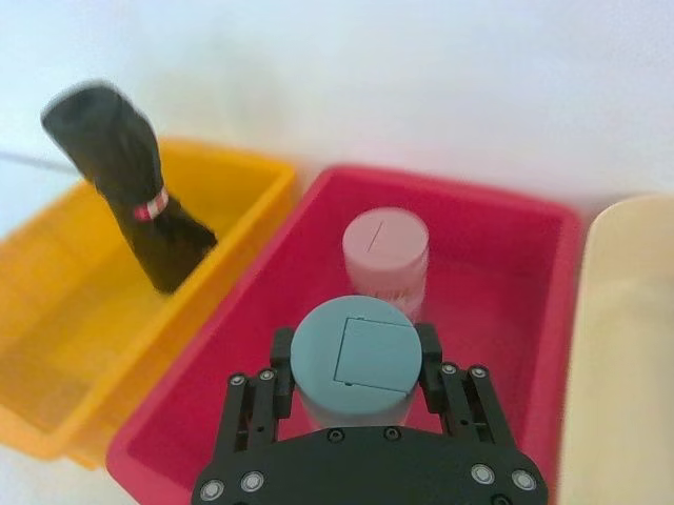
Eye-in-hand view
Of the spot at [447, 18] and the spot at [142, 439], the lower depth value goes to the spot at [142, 439].
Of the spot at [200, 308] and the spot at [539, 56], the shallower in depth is the spot at [539, 56].
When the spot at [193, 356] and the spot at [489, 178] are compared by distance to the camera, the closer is the spot at [193, 356].
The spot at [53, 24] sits thirty-five centimetres from the camera.
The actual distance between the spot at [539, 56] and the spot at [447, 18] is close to five centimetres.
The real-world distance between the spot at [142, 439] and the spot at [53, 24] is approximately thirty-five centimetres.
